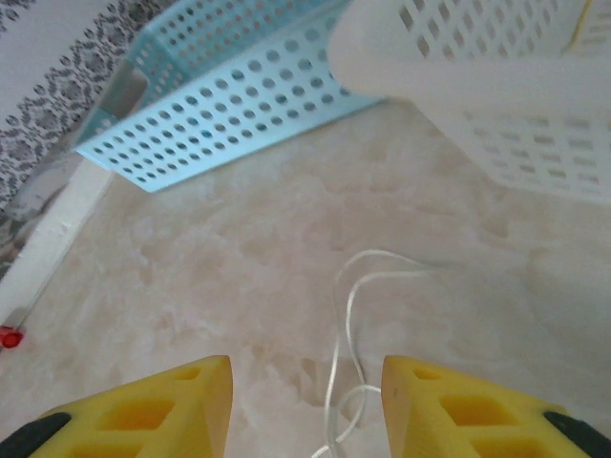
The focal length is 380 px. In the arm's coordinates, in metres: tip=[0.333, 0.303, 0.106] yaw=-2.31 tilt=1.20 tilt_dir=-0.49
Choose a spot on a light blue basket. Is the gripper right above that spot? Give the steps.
Light blue basket: pixel (241, 81)
Going straight down, the gripper lands at: (421, 435)
Gap right in the image ≈ -0.060 m
Gap up in the image ≈ 0.214 m
Image right, in the arm's axes = (cos(yaw), sin(yaw)) = (cos(-2.31), sin(-2.31)) = (-0.674, -0.739)
Image up, in the arm's axes = (-sin(yaw), cos(yaw)) = (0.739, -0.674)
Move = gap right · image right + gap up · image up = -0.060 · (-0.674, -0.739) + 0.214 · (0.739, -0.674) = (0.199, -0.100) m
New position = tip + move = (0.333, 0.303) + (0.199, -0.100) = (0.532, 0.203) m
Length of the move = √(0.199² + (-0.100)²) = 0.223 m
Lined up (within 0.02 m)? 0.223 ≥ 0.02, so no
